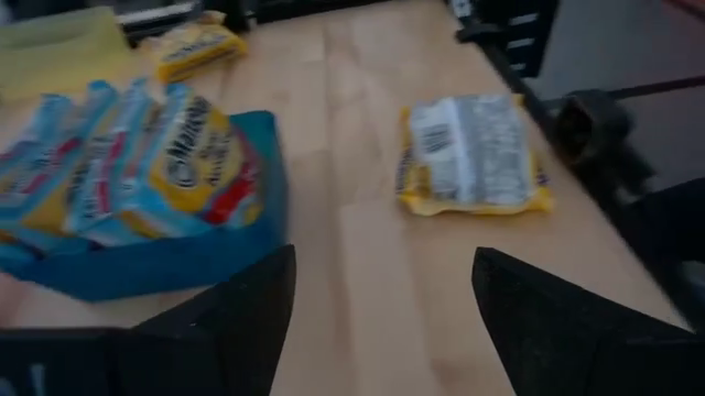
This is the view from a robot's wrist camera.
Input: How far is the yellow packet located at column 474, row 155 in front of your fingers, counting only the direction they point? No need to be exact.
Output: 17 cm from the fingertips.
